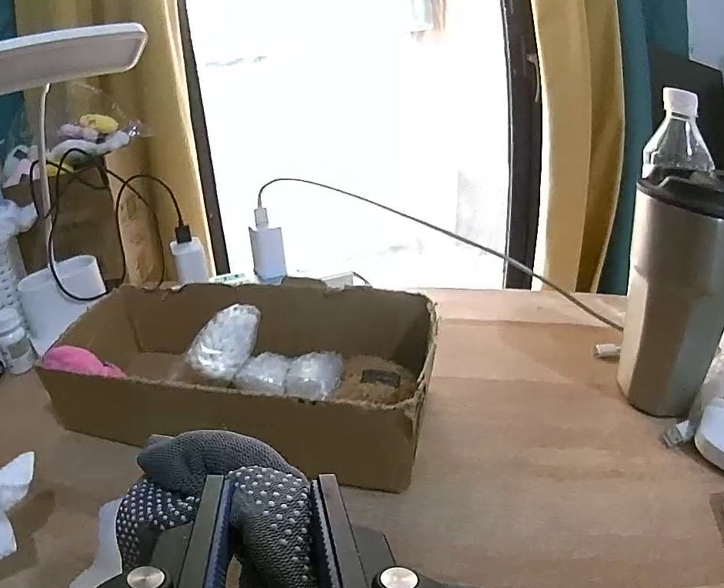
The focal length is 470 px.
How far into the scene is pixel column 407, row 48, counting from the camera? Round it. 61 in.
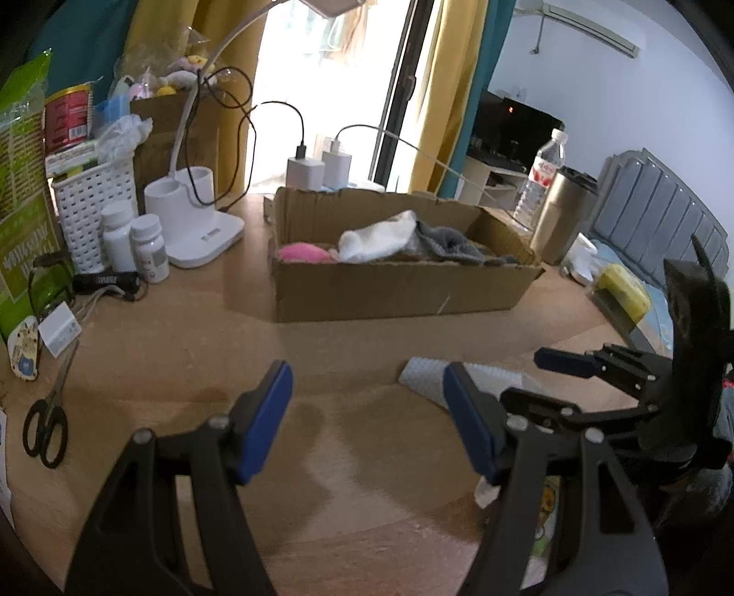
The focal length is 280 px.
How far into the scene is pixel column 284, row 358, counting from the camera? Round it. 8 in.
